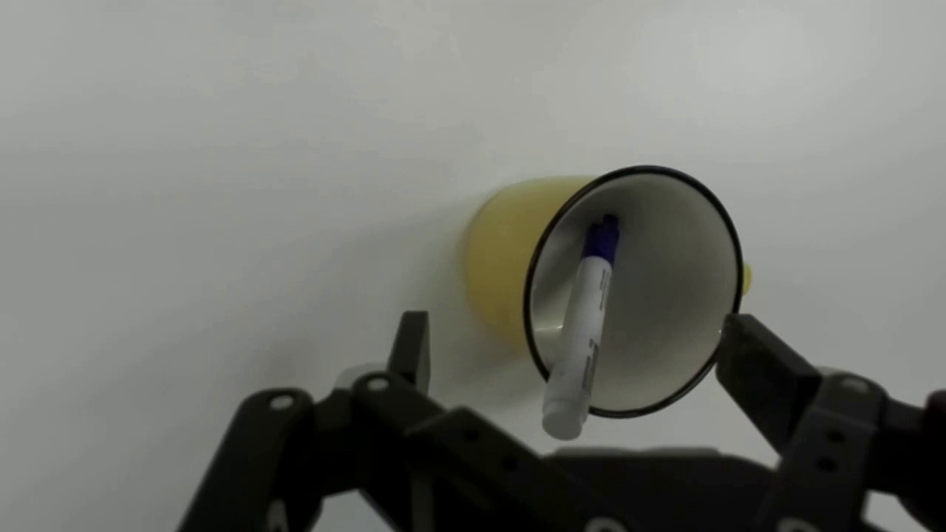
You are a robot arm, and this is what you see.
Q: What width must the gripper clear to close on the marker at 566,401?
A: 1.4 cm
